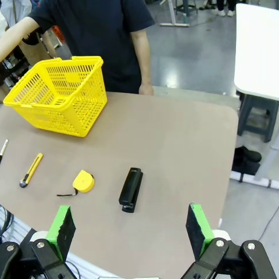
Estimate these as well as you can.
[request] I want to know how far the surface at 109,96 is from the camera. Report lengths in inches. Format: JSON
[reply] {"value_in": 32.8}
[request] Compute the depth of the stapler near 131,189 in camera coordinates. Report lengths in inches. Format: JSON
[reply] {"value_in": 20.6}
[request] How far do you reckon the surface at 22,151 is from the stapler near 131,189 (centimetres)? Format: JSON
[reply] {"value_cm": 51.6}
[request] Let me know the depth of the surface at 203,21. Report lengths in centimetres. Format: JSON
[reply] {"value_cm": 308.7}
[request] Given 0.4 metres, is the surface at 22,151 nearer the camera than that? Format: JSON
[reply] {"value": false}
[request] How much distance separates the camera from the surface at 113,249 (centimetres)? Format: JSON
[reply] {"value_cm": 47.8}
